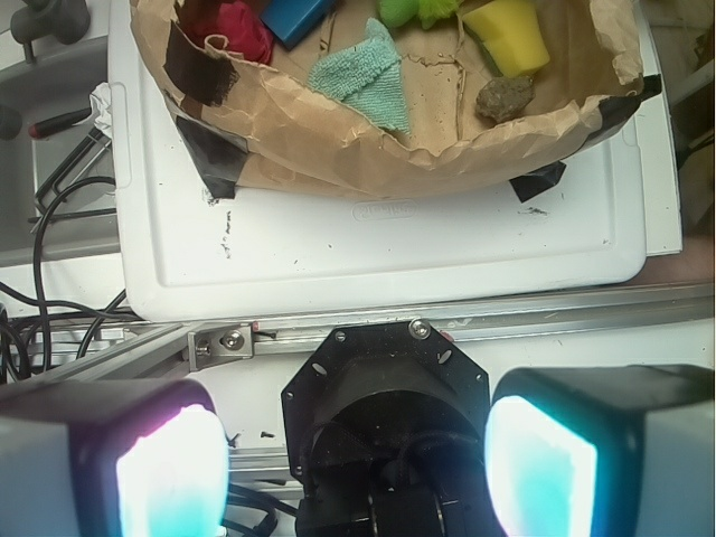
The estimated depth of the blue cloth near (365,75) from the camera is 9.8 inches.
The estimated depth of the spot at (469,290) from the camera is 11.4 inches.
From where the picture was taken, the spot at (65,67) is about 12.8 inches away.
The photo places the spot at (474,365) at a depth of 10.9 inches.
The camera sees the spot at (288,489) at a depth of 12.8 inches.
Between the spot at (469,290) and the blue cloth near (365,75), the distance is 6.9 inches.
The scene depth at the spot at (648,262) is 11.3 inches.
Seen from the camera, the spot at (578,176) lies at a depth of 11.3 inches.
